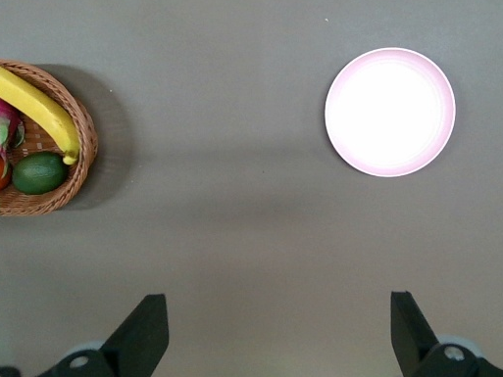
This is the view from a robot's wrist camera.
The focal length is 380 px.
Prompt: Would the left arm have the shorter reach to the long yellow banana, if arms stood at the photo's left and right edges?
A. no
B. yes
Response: B.

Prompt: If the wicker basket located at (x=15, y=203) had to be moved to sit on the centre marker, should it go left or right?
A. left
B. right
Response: B.

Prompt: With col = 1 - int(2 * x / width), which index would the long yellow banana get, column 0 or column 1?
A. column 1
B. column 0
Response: A.

